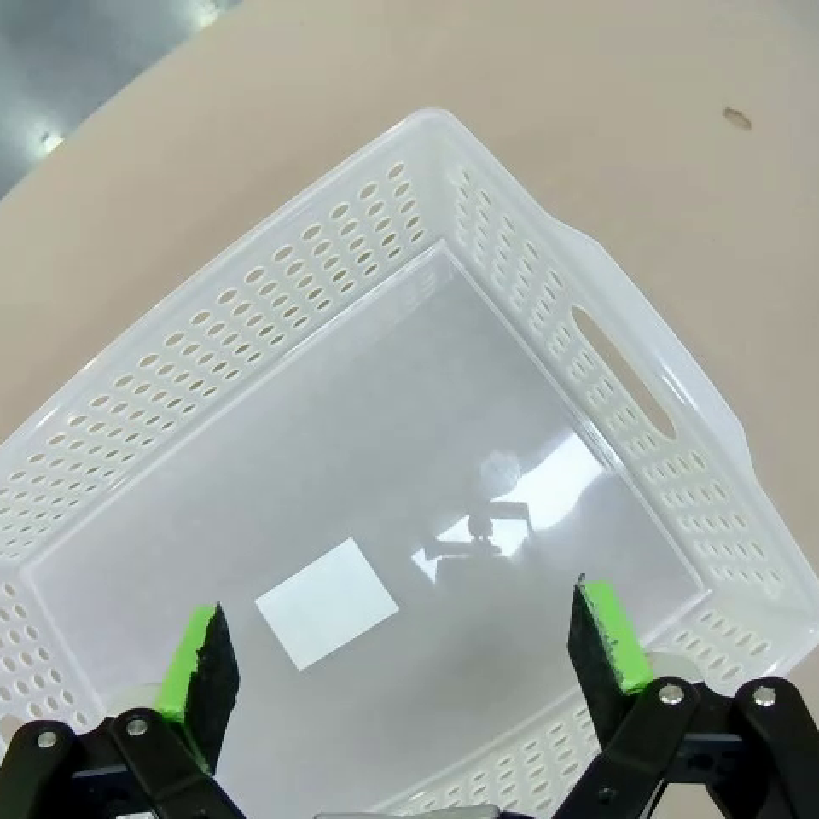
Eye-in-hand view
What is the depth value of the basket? Around 23.1 centimeters.
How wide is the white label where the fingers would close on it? Around 3.5 centimeters.
